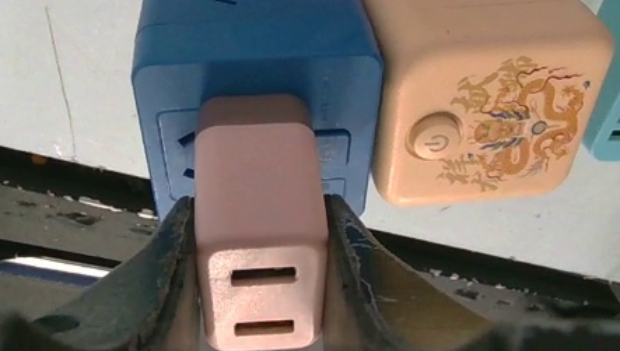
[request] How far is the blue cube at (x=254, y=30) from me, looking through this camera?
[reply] 0.14 meters
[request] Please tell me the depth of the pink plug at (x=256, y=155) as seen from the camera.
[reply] 0.12 meters
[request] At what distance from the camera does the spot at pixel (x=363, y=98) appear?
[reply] 0.14 meters
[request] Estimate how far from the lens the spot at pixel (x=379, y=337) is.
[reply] 0.07 meters
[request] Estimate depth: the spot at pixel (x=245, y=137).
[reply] 0.13 meters
